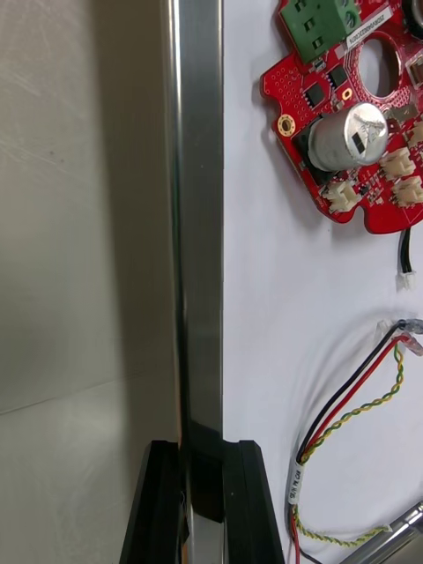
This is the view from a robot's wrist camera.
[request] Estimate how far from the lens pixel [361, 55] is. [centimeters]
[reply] Approx. 12.0cm
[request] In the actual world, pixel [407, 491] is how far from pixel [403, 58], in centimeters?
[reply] Approx. 27.5cm
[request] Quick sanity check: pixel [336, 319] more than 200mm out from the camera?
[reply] No
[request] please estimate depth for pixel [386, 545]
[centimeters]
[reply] Approx. 24.8cm
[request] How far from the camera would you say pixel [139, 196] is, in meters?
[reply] Approx. 0.096m
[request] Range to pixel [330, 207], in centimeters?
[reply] Approx. 12.1cm
